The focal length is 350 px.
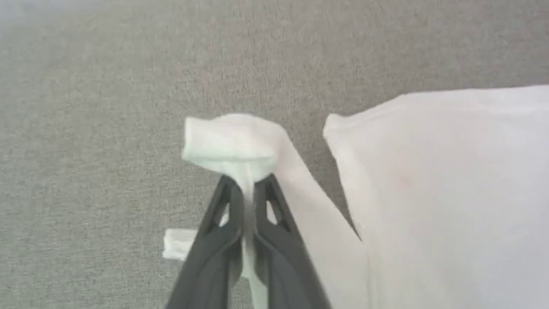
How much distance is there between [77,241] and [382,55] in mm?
215

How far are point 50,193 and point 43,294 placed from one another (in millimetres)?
59

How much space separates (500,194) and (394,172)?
0.166 ft

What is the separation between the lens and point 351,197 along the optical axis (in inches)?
7.19

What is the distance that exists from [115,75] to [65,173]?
0.073 metres

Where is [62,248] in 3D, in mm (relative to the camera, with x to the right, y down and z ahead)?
(-124, 55, 199)

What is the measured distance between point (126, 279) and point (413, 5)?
0.244 metres

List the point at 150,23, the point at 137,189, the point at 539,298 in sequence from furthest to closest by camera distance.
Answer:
1. the point at 150,23
2. the point at 137,189
3. the point at 539,298

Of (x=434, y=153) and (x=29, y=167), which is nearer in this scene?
(x=434, y=153)

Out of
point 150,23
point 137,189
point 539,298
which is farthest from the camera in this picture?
point 150,23

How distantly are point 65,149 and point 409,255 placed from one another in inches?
8.40

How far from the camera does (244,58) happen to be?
22.4cm

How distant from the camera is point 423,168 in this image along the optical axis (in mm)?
182

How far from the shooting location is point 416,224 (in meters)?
0.174

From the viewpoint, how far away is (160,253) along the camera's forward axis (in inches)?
7.48

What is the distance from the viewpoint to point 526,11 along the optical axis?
0.213 m

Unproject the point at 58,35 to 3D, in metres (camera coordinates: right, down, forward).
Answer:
(-0.169, -0.093, 0.255)

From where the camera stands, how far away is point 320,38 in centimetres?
22.3

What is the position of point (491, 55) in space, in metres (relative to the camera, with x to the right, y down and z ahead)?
(0.130, -0.059, 0.204)

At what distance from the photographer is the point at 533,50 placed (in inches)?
7.96

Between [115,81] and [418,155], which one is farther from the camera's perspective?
[115,81]

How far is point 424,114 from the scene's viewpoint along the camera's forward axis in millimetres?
192

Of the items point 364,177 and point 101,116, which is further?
point 101,116
